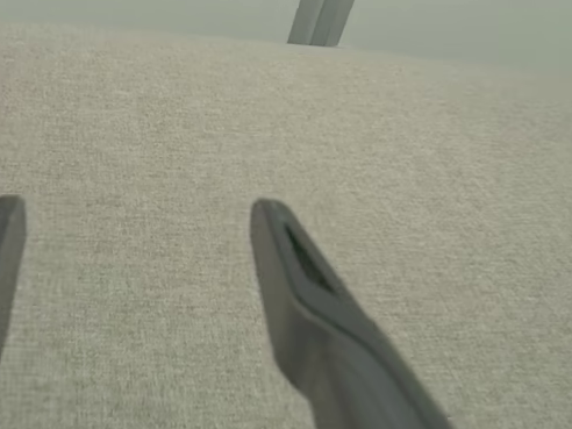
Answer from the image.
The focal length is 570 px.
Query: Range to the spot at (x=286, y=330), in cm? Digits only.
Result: 9.1
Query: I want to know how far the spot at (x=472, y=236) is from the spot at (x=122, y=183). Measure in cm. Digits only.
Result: 16.1
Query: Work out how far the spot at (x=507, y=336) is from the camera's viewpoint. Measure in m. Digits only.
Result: 0.251
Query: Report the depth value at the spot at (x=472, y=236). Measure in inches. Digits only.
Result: 11.5
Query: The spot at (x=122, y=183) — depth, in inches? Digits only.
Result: 9.8
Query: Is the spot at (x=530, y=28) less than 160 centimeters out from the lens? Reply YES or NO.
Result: YES.
